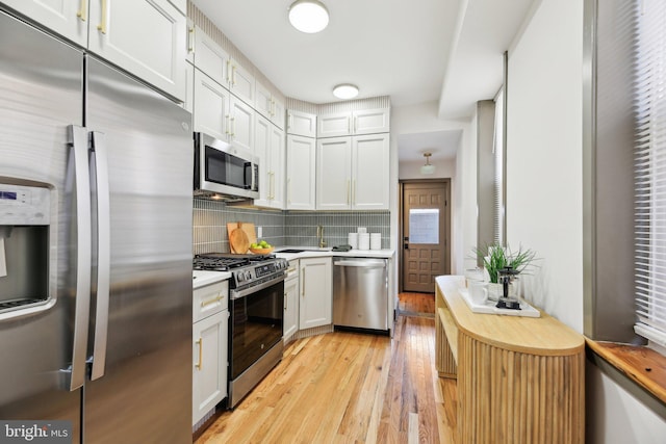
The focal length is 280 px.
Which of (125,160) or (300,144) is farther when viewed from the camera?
(300,144)

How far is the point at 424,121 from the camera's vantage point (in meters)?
3.56

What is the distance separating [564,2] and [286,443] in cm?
259

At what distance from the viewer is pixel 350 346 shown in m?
2.81

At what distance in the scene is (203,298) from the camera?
5.14 feet

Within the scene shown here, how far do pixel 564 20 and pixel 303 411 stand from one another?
2.54 metres

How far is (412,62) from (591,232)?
229 cm

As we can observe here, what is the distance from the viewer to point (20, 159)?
29.9 inches

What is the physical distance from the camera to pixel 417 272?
538 cm

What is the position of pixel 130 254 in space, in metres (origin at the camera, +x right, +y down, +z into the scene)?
(-0.76, 0.12, 1.05)

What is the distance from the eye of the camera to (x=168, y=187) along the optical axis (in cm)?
123

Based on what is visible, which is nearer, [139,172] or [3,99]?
[3,99]

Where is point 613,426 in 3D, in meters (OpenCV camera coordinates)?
(0.90, 0.65, 0.90)

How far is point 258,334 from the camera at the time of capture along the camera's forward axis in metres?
2.10

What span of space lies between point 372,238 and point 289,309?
52.5 inches

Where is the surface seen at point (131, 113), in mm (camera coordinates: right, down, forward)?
(-763, -410, 1067)

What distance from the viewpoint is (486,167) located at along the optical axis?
9.29ft

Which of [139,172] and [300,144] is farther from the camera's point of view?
[300,144]

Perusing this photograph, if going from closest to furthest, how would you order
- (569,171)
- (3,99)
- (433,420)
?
1. (3,99)
2. (569,171)
3. (433,420)

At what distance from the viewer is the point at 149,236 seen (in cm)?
113

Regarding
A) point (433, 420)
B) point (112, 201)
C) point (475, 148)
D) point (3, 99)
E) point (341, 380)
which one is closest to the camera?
point (3, 99)

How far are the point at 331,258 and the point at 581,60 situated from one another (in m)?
2.48

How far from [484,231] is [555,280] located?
1.57m
